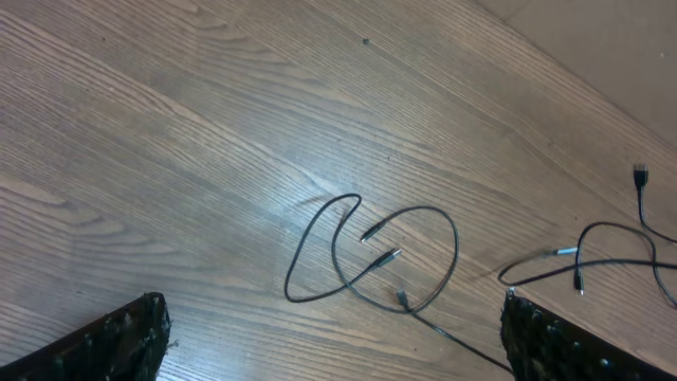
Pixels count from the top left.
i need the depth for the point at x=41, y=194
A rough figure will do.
around 39 cm

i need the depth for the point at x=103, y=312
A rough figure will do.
around 40 cm

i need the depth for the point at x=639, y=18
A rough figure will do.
around 47 cm

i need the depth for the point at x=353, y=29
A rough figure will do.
around 50 cm

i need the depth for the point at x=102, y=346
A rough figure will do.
around 7 cm

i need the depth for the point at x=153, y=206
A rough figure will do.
around 41 cm

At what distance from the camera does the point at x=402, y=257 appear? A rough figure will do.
around 50 cm

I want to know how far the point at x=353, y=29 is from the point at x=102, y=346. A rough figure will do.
around 51 cm

